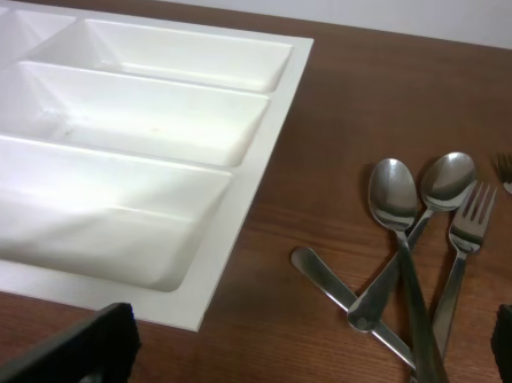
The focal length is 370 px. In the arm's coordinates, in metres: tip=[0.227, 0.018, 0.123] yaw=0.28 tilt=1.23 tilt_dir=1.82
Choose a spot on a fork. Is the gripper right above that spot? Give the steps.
Fork: at (468, 225)
Going straight down, the gripper lands: below the picture
Gap right in the picture: about 0.137 m
Gap up in the picture: about 0.150 m
Picture right, in the arm's axes = (cos(yaw), sin(yaw)) = (cos(0.28), sin(0.28)) = (0.961, 0.276)
Picture up, in the arm's axes = (-sin(yaw), cos(yaw)) = (-0.276, 0.961)
Move = gap right * picture right + gap up * picture up = 0.137 * (0.961, 0.276) + 0.150 * (-0.276, 0.961) = (0.090, 0.182) m
Target = tip + move = (0.227, 0.018) + (0.090, 0.182) = (0.317, 0.200) m
Length of the move = sqrt(0.090^2 + 0.182^2) = 0.203 m
Lined up (within 0.02 m)? 0.203 >= 0.02, so no
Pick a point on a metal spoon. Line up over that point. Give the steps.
Metal spoon: at (392, 190)
Going straight down, the gripper lands: below the picture
Gap right in the picture: about 0.074 m
Gap up in the picture: about 0.171 m
Picture right, in the arm's axes = (cos(yaw), sin(yaw)) = (cos(0.28), sin(0.28)) = (0.961, 0.276)
Picture up, in the arm's axes = (-sin(yaw), cos(yaw)) = (-0.276, 0.961)
Move = gap right * picture right + gap up * picture up = 0.074 * (0.961, 0.276) + 0.171 * (-0.276, 0.961) = (0.024, 0.185) m
Target = tip + move = (0.227, 0.018) + (0.024, 0.185) = (0.251, 0.203) m
Length of the move = sqrt(0.024^2 + 0.185^2) = 0.187 m
Lined up to begin with (within 0.02 m)? 0.187 >= 0.02, so no
